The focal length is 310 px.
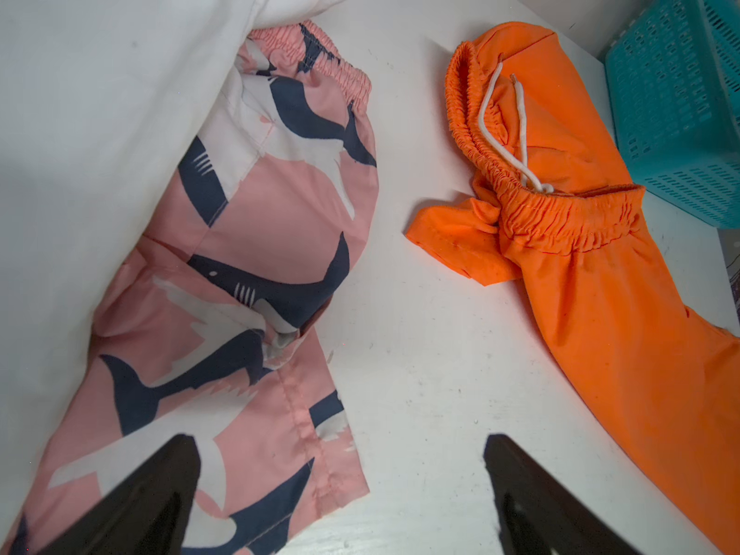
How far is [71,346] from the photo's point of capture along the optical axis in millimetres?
115

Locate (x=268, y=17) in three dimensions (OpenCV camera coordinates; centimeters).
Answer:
(-5.3, -12.6, 15.5)

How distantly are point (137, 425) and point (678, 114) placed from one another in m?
0.54

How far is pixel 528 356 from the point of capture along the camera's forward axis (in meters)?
0.28

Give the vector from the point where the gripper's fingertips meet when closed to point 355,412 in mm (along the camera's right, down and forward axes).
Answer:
(-2, 30, 100)

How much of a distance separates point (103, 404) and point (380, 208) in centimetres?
19.1

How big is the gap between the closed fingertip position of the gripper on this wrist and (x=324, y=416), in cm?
9.2

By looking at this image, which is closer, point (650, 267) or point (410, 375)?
point (410, 375)

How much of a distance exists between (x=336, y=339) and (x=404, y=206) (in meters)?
0.11

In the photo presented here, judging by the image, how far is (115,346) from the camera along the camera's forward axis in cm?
13.1

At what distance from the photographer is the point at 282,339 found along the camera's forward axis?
0.17 metres

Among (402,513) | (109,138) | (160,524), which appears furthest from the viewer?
(402,513)

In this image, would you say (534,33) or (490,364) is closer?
(490,364)

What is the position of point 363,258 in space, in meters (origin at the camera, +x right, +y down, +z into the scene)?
(-0.005, -0.012, 0.218)

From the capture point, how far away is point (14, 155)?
0.10 meters

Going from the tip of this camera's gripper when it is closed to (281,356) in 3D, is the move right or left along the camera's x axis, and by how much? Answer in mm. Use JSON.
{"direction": "left", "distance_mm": 42}

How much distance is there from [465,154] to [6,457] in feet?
1.02

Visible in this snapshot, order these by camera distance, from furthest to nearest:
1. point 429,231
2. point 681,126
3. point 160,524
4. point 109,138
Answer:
point 681,126 > point 429,231 > point 109,138 > point 160,524

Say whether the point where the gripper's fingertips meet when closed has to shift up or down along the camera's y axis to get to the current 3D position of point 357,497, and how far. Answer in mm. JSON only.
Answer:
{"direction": "down", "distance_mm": 67}

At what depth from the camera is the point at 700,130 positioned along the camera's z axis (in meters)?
0.34

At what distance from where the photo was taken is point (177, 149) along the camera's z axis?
12.7cm

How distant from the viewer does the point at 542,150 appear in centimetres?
27.2

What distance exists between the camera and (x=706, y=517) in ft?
1.16

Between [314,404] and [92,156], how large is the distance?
0.504 feet

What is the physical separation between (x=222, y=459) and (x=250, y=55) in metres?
0.20

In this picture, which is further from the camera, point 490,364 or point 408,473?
point 490,364

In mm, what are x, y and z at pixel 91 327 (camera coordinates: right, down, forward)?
(-125, 21, 130)
